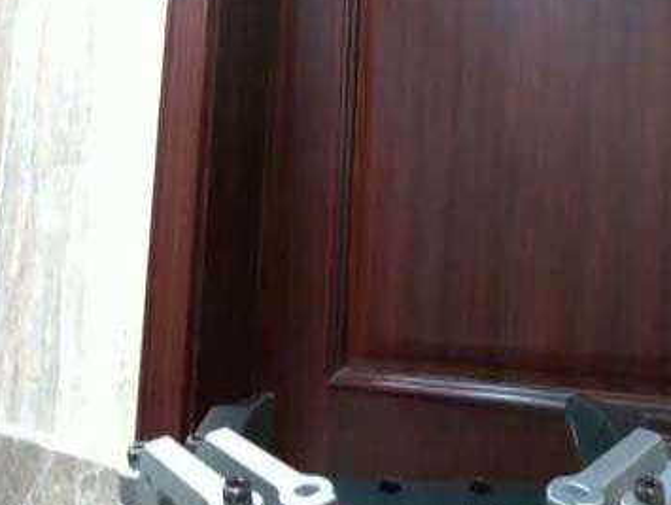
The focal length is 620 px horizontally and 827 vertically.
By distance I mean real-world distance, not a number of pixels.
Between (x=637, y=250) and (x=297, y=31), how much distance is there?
49.1 centimetres

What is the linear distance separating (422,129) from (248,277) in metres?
0.270

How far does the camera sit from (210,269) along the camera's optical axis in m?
0.760

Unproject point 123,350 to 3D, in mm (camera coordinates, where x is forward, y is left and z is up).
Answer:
(821, 272, -93)

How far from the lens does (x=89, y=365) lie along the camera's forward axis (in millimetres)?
856

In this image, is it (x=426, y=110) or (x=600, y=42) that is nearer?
(x=600, y=42)

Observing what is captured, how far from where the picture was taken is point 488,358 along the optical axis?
64.7 centimetres

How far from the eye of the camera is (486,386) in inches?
25.33

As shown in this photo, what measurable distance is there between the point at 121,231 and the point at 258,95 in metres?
0.231

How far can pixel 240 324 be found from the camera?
0.798m

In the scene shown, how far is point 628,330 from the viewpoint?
0.569m

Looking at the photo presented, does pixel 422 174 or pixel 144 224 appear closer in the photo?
pixel 422 174

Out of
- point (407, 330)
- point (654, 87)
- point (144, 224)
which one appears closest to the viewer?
point (654, 87)

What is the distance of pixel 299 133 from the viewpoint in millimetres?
818

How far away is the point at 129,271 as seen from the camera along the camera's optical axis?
0.834 meters

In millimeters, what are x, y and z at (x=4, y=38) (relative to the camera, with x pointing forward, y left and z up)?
(1052, 550, 269)

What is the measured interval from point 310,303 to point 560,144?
1.107 ft

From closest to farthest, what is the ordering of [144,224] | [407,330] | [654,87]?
1. [654,87]
2. [407,330]
3. [144,224]

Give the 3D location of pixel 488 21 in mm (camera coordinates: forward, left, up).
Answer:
(675, -173, 197)

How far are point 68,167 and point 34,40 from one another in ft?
0.699

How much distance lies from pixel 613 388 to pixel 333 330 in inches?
12.94

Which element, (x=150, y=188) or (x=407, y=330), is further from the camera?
(x=150, y=188)

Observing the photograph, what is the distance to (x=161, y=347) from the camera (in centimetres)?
75.0
